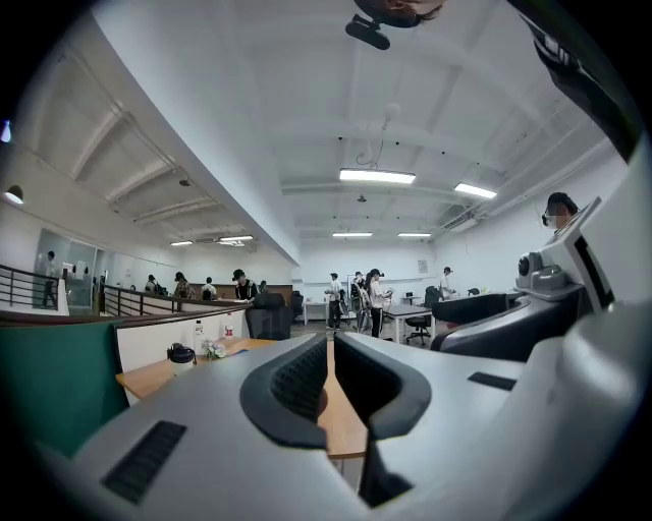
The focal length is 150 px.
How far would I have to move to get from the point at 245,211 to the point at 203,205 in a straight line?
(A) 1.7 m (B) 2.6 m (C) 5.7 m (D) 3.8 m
(B) 2.6 m
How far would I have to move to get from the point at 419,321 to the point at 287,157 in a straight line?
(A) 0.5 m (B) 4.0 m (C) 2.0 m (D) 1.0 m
(B) 4.0 m
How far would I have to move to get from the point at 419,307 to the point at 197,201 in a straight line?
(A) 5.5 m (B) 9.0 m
(A) 5.5 m
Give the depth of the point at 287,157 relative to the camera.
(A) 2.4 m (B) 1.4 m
(A) 2.4 m
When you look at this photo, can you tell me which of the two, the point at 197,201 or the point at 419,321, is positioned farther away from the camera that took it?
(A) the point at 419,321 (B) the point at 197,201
(B) the point at 197,201
